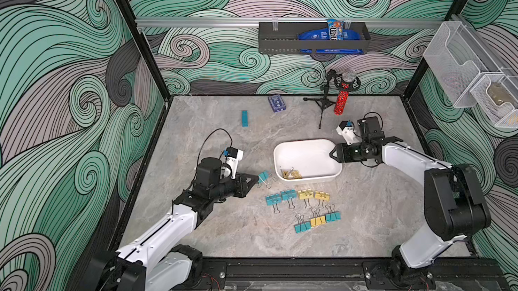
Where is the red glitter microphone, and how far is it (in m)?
(349, 75), 0.922 m
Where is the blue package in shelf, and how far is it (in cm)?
(323, 33), 93.8 cm
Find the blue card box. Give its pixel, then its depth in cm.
(277, 104), 118.0 cm
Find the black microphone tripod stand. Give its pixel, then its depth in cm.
(331, 80), 102.5 cm
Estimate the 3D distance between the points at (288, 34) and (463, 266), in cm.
95.4
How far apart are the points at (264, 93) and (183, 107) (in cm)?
39.0
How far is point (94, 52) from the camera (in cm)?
78.9
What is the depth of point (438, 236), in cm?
49.0
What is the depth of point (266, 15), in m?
0.983
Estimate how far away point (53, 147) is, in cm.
64.1
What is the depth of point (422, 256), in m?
0.584
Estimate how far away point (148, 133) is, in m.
1.113
